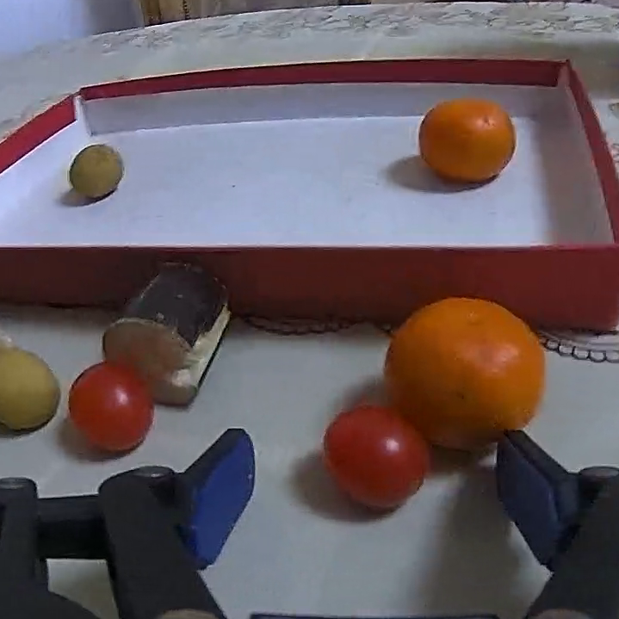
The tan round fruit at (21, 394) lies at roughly eighteen centimetres from the camera.
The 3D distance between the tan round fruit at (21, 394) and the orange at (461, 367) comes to fourteen centimetres.
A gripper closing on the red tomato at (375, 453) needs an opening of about three centimetres.
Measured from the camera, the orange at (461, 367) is sixteen centimetres away.
